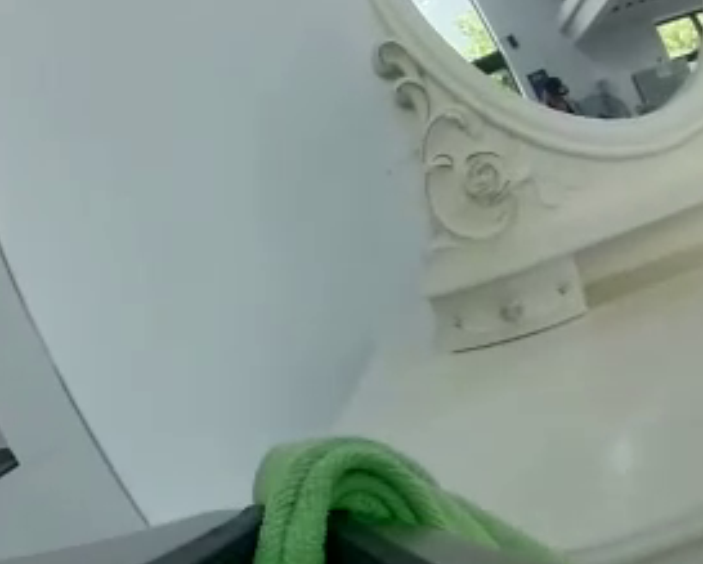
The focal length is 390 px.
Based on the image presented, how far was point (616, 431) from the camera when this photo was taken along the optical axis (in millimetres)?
247

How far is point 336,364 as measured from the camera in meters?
0.703

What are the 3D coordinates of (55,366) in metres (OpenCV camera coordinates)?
(-0.915, 0.255, 0.987)

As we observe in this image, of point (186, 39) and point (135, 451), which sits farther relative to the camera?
point (135, 451)

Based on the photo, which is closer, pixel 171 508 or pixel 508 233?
pixel 508 233

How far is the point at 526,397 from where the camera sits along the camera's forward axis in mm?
338

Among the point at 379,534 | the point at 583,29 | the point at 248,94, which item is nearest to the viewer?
the point at 379,534

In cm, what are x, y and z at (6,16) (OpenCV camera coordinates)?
(-92.0, -77.1, 72.8)

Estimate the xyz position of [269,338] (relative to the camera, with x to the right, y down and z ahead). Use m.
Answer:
(-0.158, 0.109, 0.732)

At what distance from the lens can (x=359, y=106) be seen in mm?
586

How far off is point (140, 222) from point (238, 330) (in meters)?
0.318

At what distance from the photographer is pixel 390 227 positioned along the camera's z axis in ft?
2.035

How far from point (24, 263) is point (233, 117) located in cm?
82.9

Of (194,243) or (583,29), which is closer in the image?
(583,29)

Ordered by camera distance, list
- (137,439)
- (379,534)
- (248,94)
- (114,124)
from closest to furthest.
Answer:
1. (379,534)
2. (248,94)
3. (114,124)
4. (137,439)

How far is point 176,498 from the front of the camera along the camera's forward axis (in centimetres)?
96.2

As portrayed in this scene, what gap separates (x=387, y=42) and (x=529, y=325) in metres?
0.417

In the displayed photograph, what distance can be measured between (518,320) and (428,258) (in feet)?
0.622

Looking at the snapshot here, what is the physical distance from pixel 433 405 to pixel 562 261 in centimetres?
21.7

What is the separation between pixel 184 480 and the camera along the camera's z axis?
0.927 meters

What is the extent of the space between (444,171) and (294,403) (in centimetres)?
51.0

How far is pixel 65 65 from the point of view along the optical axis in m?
0.710

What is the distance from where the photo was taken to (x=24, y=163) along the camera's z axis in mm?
822
